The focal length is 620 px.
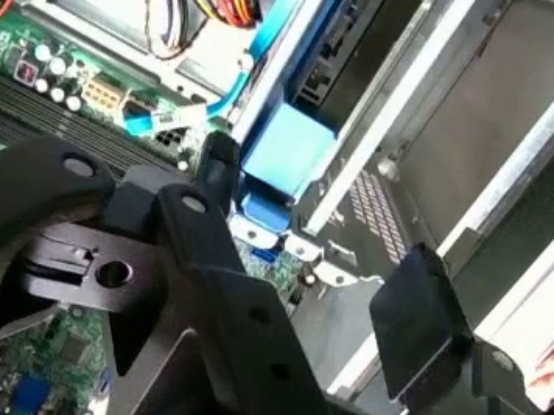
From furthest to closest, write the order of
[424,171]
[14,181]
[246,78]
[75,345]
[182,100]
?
[75,345] → [182,100] → [424,171] → [246,78] → [14,181]

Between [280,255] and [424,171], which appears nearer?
[424,171]

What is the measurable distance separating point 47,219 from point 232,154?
0.06m

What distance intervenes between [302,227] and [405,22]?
7.5 centimetres

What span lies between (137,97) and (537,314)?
0.29 m

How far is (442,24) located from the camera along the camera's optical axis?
19.1 centimetres

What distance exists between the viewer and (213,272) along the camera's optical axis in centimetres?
9.2

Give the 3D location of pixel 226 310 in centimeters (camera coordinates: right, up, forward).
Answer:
(-0.7, -1.4, 8.4)

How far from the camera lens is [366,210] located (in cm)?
28.6

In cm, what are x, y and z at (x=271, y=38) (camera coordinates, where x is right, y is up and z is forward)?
(-0.2, 7.2, 26.9)

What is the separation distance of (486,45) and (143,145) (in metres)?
0.19

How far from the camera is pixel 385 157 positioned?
36.5cm

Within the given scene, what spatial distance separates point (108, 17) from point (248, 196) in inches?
7.03

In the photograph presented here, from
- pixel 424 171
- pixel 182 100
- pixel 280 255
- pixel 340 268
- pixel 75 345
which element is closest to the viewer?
pixel 340 268

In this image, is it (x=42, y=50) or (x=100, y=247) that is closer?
(x=100, y=247)

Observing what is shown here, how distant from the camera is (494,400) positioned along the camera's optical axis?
0.322 ft

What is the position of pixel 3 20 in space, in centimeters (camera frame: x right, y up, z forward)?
(-14.1, 9.6, 32.4)

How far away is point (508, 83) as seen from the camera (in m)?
0.27

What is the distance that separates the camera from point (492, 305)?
20.6cm

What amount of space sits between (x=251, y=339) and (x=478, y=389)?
49 mm

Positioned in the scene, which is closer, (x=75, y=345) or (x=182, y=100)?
(x=182, y=100)

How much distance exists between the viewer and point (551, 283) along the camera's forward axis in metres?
0.41

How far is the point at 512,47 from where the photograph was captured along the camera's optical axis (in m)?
0.29
